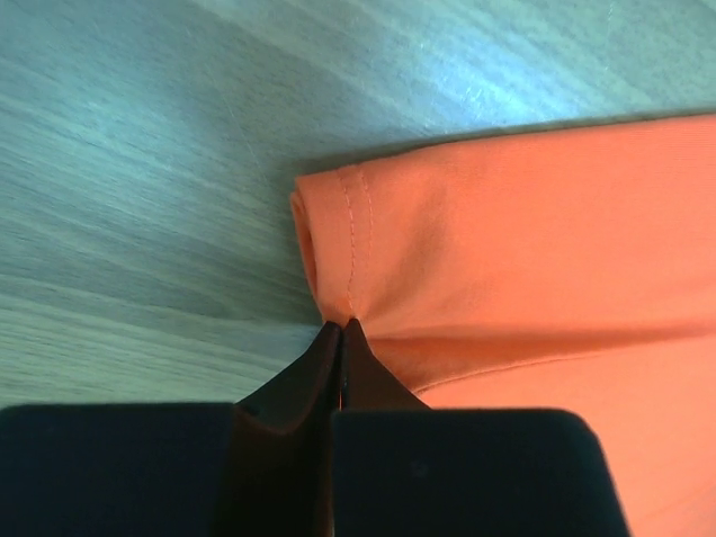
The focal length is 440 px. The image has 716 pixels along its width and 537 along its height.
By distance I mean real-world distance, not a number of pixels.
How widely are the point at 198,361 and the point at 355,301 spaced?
2.35 inches

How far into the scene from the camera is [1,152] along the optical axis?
0.11 m

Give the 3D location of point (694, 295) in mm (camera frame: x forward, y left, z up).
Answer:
(178, -138, -11)

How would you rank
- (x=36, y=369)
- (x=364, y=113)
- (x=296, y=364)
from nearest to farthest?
(x=296, y=364) < (x=364, y=113) < (x=36, y=369)

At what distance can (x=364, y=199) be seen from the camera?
13.1 cm

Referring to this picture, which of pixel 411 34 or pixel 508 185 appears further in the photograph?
pixel 508 185

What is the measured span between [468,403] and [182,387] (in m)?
0.11

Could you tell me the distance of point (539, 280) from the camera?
0.16 m

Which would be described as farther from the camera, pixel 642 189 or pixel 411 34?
pixel 642 189

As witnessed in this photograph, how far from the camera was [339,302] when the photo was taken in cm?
14.3

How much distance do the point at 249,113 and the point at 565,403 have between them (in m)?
0.18

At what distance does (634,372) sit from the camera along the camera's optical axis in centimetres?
19.6

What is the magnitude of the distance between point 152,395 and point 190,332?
0.03m

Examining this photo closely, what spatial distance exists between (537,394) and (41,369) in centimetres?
19.0

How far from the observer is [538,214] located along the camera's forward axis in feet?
0.48

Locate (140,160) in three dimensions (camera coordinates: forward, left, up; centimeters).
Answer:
(11.9, 5.9, 2.9)

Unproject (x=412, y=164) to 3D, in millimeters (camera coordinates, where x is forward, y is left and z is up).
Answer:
(130, -16, 30)

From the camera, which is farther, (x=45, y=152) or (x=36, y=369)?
(x=36, y=369)

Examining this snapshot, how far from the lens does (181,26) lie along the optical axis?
0.11 meters

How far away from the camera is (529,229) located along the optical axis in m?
0.15

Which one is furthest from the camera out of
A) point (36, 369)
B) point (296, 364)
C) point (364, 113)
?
point (36, 369)

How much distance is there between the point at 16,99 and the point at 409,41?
9.9cm

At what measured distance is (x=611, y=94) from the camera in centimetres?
13.4
